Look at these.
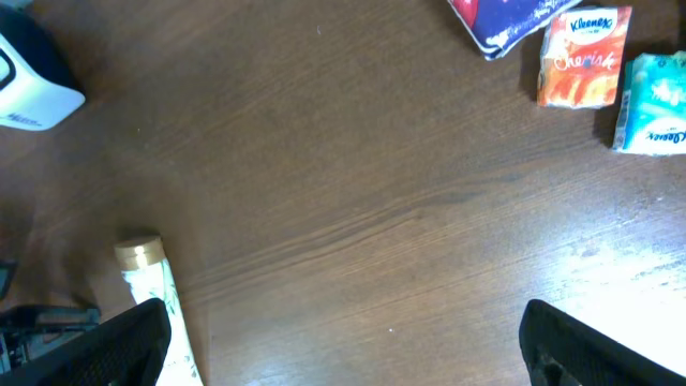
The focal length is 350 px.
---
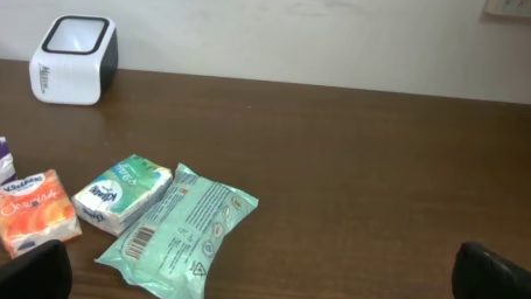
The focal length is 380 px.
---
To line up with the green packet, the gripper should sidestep left.
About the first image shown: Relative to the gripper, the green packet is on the right.
